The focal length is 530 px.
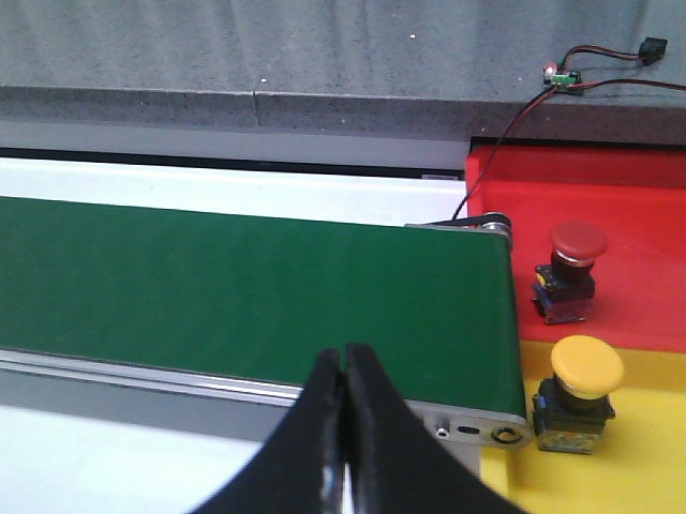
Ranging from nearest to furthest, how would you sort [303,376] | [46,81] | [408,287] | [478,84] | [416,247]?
[303,376]
[408,287]
[416,247]
[478,84]
[46,81]

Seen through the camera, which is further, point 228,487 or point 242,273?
point 242,273

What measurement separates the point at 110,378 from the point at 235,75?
1.190ft

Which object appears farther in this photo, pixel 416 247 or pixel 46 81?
pixel 46 81

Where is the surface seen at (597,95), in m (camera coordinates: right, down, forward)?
(0.239, -0.138, 0.494)

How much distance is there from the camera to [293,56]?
609mm

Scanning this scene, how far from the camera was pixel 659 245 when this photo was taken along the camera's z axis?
477 mm

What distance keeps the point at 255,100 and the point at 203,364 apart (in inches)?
12.43

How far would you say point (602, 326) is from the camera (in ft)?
1.35

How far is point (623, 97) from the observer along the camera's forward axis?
1.606ft

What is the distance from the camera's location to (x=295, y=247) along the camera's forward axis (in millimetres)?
397

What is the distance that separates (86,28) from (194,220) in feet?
1.46

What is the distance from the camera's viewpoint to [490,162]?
54.1cm

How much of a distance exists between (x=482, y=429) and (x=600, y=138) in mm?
344

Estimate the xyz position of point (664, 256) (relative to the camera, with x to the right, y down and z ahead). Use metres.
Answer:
(0.283, 0.010, 0.466)

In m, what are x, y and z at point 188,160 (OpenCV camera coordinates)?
(-0.184, -0.103, 0.641)

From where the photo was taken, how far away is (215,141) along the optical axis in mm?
604

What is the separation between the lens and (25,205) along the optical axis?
454 mm

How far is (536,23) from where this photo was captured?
2.132 feet

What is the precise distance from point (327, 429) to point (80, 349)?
0.30 metres

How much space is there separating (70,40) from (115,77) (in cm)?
15.2

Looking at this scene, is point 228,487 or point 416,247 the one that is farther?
point 416,247

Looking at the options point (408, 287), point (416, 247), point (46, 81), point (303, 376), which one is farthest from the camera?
point (46, 81)
